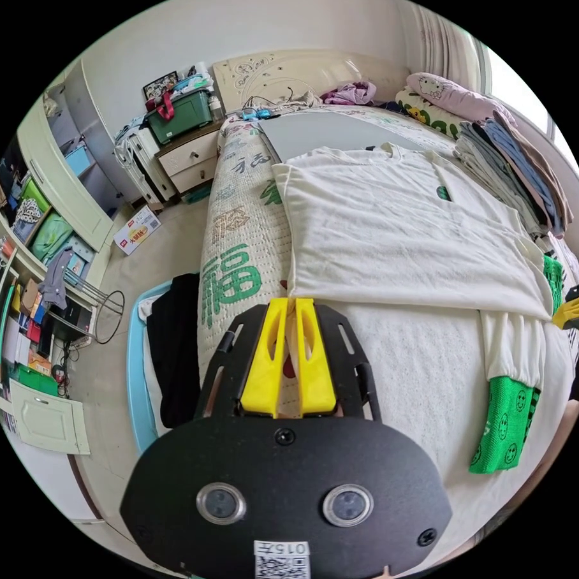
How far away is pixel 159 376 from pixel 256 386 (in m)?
0.487

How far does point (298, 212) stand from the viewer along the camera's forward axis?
0.235 meters

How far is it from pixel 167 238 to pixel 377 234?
139.2cm

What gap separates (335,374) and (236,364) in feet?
0.143

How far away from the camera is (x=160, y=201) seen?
1.249 metres

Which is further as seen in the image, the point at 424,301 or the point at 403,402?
the point at 424,301

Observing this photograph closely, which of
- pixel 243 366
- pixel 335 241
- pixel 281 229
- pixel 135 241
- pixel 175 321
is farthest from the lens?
pixel 135 241

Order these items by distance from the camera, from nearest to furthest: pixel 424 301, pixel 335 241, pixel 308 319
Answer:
pixel 308 319 < pixel 424 301 < pixel 335 241

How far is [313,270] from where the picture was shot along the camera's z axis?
0.183 meters

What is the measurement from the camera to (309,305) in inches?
4.49

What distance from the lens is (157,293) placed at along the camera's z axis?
1.617ft

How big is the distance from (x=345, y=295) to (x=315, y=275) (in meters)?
0.037

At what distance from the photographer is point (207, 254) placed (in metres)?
0.268

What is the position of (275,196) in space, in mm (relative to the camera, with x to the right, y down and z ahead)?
(-25, -169, 299)

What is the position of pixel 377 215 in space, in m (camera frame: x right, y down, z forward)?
(0.119, -0.100, 0.213)

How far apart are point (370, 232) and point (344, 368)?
0.180m

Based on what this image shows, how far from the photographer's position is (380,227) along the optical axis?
202 millimetres

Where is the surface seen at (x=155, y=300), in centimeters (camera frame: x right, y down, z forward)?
(-42.1, 3.2, 46.6)

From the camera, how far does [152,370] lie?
0.406m

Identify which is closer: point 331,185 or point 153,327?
point 331,185

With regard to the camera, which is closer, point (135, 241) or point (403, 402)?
point (403, 402)

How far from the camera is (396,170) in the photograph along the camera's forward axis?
276 mm

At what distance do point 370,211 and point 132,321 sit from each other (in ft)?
2.328
